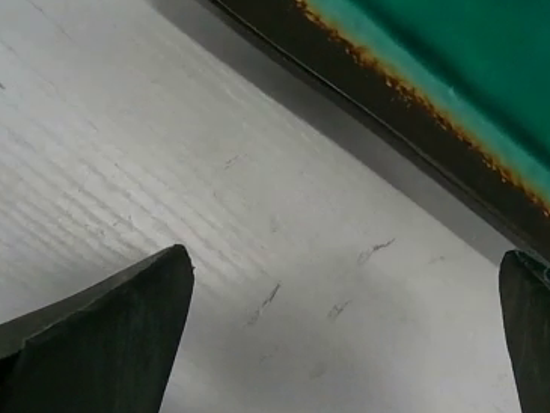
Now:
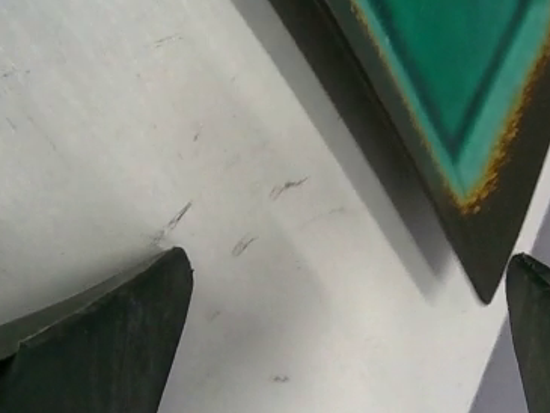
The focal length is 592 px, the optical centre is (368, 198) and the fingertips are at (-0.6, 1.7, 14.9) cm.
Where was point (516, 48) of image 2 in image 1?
out of view
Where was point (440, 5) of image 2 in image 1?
[518, 32]
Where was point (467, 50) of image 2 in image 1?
out of view
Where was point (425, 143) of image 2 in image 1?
[512, 178]
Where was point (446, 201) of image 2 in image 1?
out of view
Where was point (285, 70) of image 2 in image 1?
[355, 149]
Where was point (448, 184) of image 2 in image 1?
out of view
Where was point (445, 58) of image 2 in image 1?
[536, 81]
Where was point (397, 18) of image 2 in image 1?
[461, 66]
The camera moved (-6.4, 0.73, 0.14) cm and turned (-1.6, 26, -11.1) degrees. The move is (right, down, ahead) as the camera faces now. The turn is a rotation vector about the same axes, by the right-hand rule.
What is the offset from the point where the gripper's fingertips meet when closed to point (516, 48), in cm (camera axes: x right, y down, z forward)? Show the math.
In image 1: out of view, so can't triangulate
Depth by eye: about 28.9 cm
Right of the camera = (x - centre x) * depth / focal length = (516 - 368) * 28.9 / 592 = 7.2 cm
Down from the camera = (y - centre y) * depth / focal length = (48 - 198) * 28.9 / 592 = -7.3 cm
Offset = (right, down, depth) - fingertips = (7.2, -7.3, 28.9) - (-0.6, 1.7, 14.9) = (7.8, -9.0, 14.0) cm
If I closed now, would that point be between the fingertips? no
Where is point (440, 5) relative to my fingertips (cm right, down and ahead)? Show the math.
In image 1: (518, 32)
Lens distortion: small
With the camera's turn undone = (518, 32) rotated by (1.6, -26, 11.1) degrees = (277, 23)
Shift in x = 277 - 440 = -163 px
Pixels from centre = 277 - 368 = -91 px
Depth = (focal length * move right - pixels from centre * move ahead) / shift = (592 * (-6.4) - (-91) * 0.14) / (-163) = (-3788.8 - (-12.74)) / (-163) = -3776.06 / (-163) = 23.2 cm
Right of the camera = (x - centre x) * depth / focal length = (440 - 368) * 23.2 / 592 = 2.8 cm
Down from the camera = (y - centre y) * depth / focal length = (5 - 198) * 23.2 / 592 = -7.6 cm
Offset = (right, down, depth) - fingertips = (2.8, -7.6, 23.2) - (-0.6, 1.7, 14.9) = (3.4, -9.3, 8.3) cm
If I closed now, would that point be between the fingertips? no
